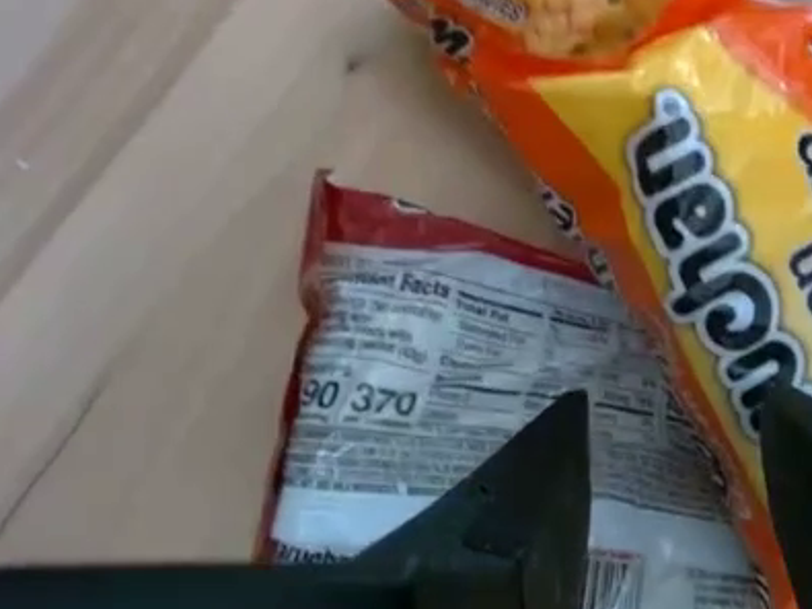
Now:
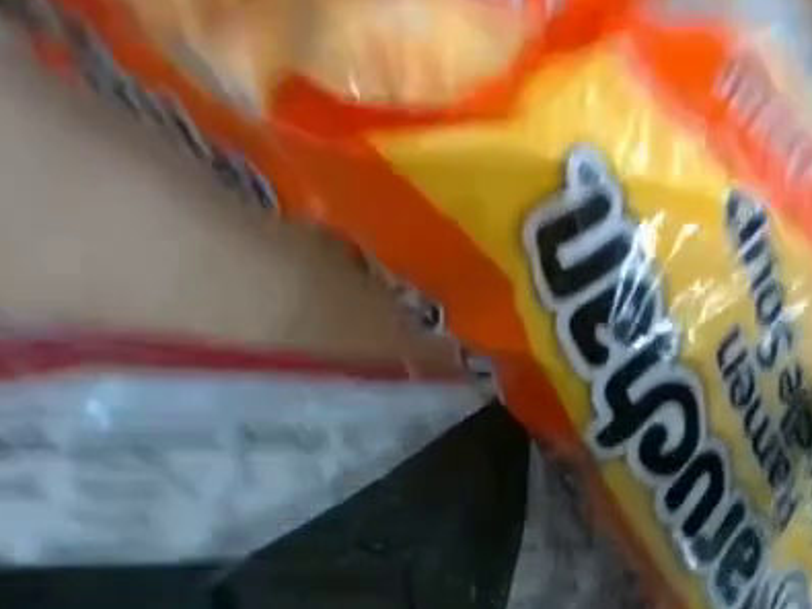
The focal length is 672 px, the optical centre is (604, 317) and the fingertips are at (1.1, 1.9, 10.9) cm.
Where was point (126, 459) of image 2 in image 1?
[487, 312]
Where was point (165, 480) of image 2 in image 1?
[509, 330]
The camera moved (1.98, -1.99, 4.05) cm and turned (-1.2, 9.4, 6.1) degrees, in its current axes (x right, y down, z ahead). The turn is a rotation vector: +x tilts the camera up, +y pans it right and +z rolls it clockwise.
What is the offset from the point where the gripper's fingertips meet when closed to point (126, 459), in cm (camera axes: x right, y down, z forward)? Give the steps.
Match in image 1: (487, 312)
Lens distortion: small
With the camera's turn undone = (487, 312) rotated by (1.2, -9.4, -6.1) degrees = (369, 316)
Shift in x = 369 - 126 = 243 px
Pixels from centre = 369 - 604 = -235 px
Depth = (focal length · move right - pixels from centre · move ahead) / shift = (672 · 1.98 - (-235) · 4.05) / 243 = (1330.56 - (-951.75)) / 243 = 2282.31 / 243 = 9.4 cm
Right of the camera = (x - centre x) · depth / focal length = (126 - 604) · 9.4 / 672 = -6.7 cm
Down from the camera = (y - centre y) · depth / focal length = (459 - 317) · 9.4 / 672 = 2.0 cm
Offset = (right, down, depth) - fingertips = (-6.7, 2.0, 9.4) - (1.1, 1.9, 10.9) = (-7.8, 0.1, -1.5) cm
Between the fingers? no
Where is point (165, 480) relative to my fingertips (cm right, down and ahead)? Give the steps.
Match in image 1: (509, 330)
Lens distortion: small
With the camera's turn undone = (509, 330) rotated by (1.2, -9.4, -6.1) degrees = (394, 333)
Shift in x = 394 - 165 = 229 px
Pixels from centre = 394 - 604 = -210 px
Depth = (focal length · move right - pixels from centre · move ahead) / shift = (672 · 1.98 - (-210) · 4.05) / 229 = (1330.56 - (-850.5)) / 229 = 2181.06 / 229 = 9.5 cm
Right of the camera = (x - centre x) · depth / focal length = (165 - 604) · 9.5 / 672 = -6.2 cm
Down from the camera = (y - centre y) · depth / focal length = (480 - 317) · 9.5 / 672 = 2.3 cm
Offset = (right, down, depth) - fingertips = (-6.2, 2.3, 9.5) - (1.1, 1.9, 10.9) = (-7.3, 0.4, -1.4) cm
Between the fingers? no
